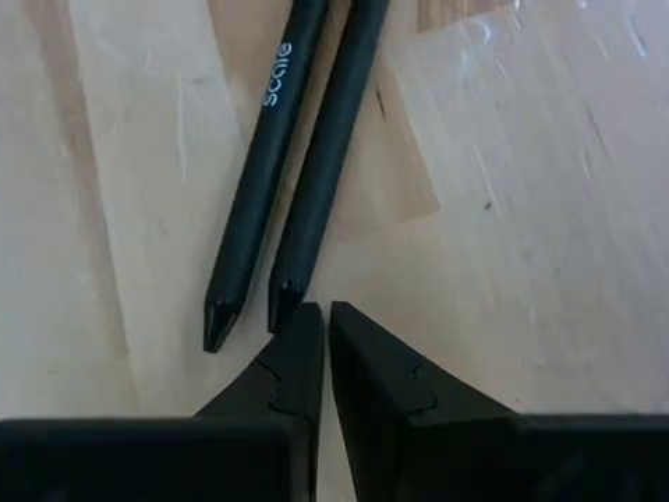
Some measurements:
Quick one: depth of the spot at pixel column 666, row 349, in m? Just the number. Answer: 0.105
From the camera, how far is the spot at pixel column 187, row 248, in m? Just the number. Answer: 0.118
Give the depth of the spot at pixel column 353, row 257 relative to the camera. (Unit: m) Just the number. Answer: 0.114
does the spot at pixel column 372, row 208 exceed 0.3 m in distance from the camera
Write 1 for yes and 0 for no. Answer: 0
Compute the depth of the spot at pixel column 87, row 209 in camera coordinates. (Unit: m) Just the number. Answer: 0.122
